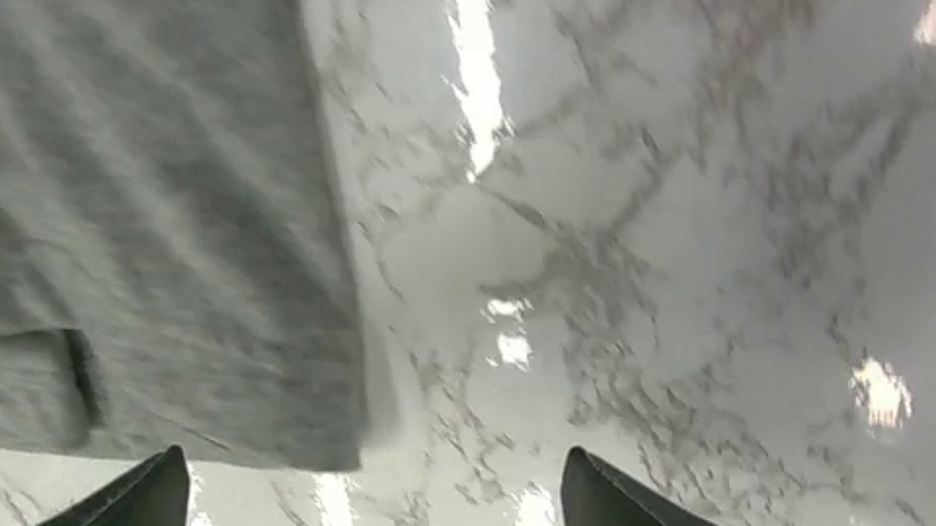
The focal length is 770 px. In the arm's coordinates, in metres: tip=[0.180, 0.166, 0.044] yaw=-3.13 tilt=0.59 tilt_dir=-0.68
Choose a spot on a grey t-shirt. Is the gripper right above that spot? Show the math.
Grey t-shirt: at (55, 230)
Going straight down, the gripper lands at: (443, 388)
Gap right in the picture ~ -0.116 m
Gap up in the picture ~ 0.021 m
Picture right, in the arm's axes = (cos(yaw), sin(yaw)) = (cos(-3.13), sin(-3.13)) = (-1.000, -0.012)
Picture up, in the arm's axes = (-sin(yaw), cos(yaw)) = (0.012, -1.000)
Move = gap right * picture right + gap up * picture up = -0.116 * (-1.000, -0.012) + 0.021 * (0.012, -1.000) = (0.116, -0.020) m
Target = tip + move = (0.180, 0.166) + (0.116, -0.020) = (0.296, 0.146) m
Distance to move = sqrt(0.116**2 + (-0.020)**2) = 0.118 m
Lined up (within 0.02 m)? 0.118 >= 0.02, so no
